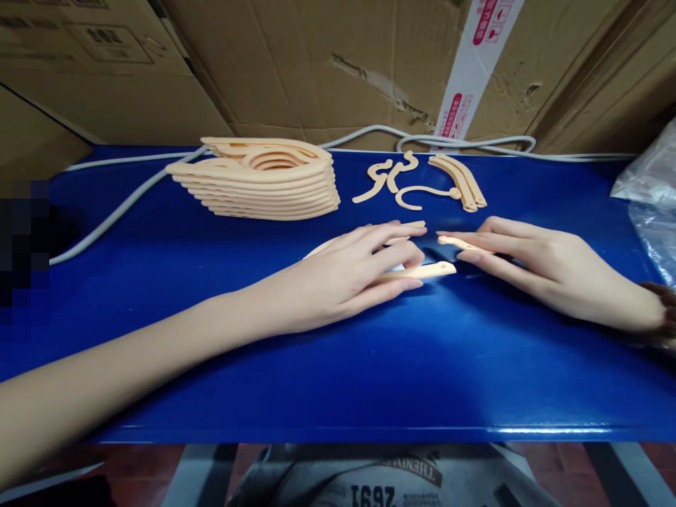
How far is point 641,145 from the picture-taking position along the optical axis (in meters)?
0.245

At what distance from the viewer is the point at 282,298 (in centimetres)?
15.5

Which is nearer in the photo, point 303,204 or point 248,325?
point 248,325

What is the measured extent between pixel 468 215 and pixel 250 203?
0.230m

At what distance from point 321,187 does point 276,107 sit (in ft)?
0.656

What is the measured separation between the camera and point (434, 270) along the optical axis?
0.547ft

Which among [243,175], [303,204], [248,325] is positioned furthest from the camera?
[303,204]

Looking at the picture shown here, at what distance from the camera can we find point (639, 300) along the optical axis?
0.115 m

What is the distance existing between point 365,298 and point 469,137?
0.339 metres

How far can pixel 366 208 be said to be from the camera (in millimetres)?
261

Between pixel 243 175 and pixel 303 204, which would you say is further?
pixel 303 204

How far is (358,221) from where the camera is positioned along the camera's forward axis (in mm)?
256

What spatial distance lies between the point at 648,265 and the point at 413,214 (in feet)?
0.823

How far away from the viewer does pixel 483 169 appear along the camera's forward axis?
34.5cm

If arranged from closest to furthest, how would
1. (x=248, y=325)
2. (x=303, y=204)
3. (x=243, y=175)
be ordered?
1. (x=248, y=325)
2. (x=243, y=175)
3. (x=303, y=204)

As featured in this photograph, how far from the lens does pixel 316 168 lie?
7.66 inches

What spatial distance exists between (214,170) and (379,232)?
15.4 centimetres

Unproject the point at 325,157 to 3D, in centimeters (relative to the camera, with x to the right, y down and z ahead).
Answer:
(-0.9, -10.9, 19.8)

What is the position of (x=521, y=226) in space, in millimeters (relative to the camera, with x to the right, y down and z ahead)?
(143, -28, 154)

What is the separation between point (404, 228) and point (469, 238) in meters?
0.055

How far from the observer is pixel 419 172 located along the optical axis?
0.286 m

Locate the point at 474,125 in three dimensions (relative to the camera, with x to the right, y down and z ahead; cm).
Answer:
(18.5, -23.1, 27.7)
